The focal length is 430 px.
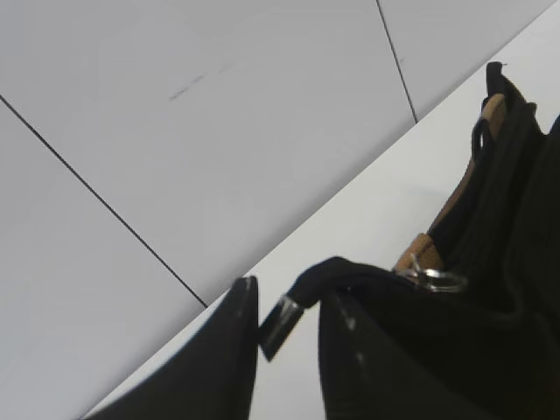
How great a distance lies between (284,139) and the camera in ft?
1.640

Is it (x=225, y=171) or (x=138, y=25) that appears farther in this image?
(x=225, y=171)

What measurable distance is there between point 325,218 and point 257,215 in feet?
0.270

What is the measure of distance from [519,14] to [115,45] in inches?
22.71

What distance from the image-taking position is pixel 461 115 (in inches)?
21.66

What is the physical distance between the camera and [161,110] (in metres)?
0.411

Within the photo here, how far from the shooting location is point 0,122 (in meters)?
0.344

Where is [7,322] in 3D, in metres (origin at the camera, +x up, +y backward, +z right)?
(-0.116, -0.397, -0.249)

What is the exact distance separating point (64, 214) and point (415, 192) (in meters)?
0.365

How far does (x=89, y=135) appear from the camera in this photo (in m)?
0.384

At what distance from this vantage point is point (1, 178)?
1.172 feet

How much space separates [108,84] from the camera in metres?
0.379

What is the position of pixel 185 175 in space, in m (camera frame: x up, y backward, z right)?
(0.021, -0.447, -0.098)

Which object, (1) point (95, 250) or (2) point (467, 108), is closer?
(1) point (95, 250)

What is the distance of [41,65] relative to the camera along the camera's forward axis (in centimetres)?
34.7

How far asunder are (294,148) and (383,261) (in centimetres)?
16.7

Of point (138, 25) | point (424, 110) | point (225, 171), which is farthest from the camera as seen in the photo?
point (424, 110)

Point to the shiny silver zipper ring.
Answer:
(437, 280)
